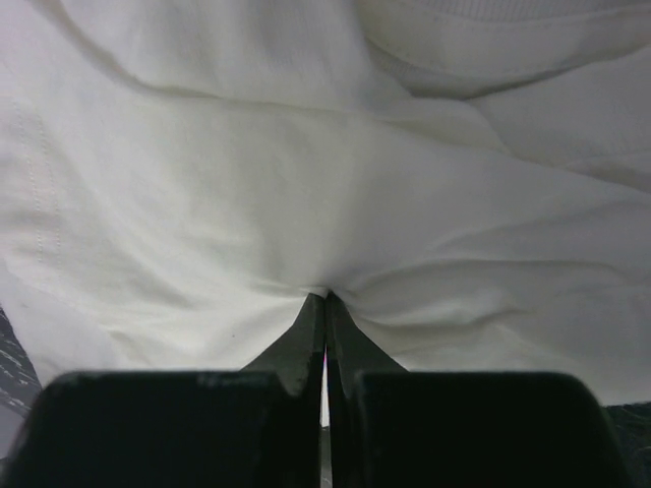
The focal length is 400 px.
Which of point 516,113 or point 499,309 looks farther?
point 499,309

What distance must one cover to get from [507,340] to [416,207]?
0.063 metres

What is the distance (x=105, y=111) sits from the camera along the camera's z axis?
5.38 inches

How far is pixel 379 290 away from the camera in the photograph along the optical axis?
5.70 inches

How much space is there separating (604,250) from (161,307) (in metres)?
0.178

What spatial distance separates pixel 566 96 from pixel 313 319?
91 mm

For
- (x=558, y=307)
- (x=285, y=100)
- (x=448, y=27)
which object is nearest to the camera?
(x=448, y=27)

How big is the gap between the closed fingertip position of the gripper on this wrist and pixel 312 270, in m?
0.012

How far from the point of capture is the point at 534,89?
4.09 inches

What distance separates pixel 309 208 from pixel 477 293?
0.065 m

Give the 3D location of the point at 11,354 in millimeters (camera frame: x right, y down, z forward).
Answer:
(-300, 100, 372)

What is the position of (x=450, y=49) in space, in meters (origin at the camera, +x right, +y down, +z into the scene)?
(0.031, -0.051, 0.101)

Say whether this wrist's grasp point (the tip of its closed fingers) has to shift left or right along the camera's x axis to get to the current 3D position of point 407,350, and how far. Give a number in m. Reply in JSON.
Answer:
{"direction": "right", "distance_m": 0.032}

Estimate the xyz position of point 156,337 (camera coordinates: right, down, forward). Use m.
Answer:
(-0.087, 0.044, 0.198)

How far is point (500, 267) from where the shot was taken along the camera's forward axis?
13.2 centimetres

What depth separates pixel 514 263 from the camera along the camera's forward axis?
0.429 ft

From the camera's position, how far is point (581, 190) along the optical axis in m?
0.115

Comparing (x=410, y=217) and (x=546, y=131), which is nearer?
(x=546, y=131)

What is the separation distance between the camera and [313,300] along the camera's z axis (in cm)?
13.4

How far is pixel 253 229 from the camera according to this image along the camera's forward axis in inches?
5.55

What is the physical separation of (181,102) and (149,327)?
11.9 centimetres

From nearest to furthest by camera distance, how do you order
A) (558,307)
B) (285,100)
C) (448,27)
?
(448,27) → (285,100) → (558,307)

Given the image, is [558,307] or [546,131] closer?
[546,131]

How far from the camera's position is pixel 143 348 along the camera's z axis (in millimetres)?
206

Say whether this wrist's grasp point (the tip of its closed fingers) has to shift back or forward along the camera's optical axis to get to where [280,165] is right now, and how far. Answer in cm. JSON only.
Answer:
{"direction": "back", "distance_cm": 2.0}

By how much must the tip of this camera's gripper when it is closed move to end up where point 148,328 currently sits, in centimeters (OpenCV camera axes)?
(-8.8, 2.1, 4.8)

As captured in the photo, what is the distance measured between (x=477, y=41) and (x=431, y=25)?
13 mm
